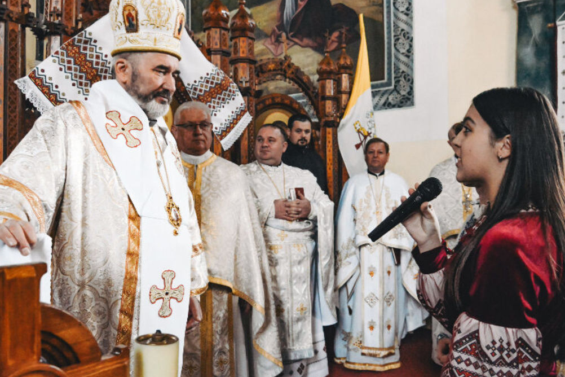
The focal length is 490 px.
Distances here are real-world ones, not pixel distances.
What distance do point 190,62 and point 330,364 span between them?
325 cm

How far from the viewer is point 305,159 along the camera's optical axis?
16.7ft

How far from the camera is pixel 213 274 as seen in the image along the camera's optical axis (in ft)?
11.0

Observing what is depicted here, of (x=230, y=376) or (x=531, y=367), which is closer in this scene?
(x=531, y=367)

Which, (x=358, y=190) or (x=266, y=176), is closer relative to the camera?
(x=266, y=176)

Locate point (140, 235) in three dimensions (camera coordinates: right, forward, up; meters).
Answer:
(-0.59, 2.06, -0.19)

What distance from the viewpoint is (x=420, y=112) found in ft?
22.5

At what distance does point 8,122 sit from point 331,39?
5854 mm

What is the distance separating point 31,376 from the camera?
28.6 inches

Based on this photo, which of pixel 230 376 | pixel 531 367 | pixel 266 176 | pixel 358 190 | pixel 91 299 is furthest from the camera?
pixel 358 190

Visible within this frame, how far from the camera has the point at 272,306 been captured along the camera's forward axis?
372 cm

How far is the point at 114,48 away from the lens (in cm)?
230

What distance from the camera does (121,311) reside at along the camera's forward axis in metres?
2.01

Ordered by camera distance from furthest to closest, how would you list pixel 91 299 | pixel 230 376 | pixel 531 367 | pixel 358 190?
pixel 358 190 → pixel 230 376 → pixel 91 299 → pixel 531 367

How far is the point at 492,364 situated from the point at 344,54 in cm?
485

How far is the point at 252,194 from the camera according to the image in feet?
12.2

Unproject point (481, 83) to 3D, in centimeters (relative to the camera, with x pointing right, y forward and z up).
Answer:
(265, 643, 140)

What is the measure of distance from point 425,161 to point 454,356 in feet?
18.6

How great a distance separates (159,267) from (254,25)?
9.14 feet

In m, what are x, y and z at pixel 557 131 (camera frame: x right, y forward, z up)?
(0.81, 1.42, 0.17)

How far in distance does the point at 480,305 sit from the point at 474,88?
5.77 metres

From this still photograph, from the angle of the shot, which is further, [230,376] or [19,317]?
[230,376]

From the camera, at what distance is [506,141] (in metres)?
1.46
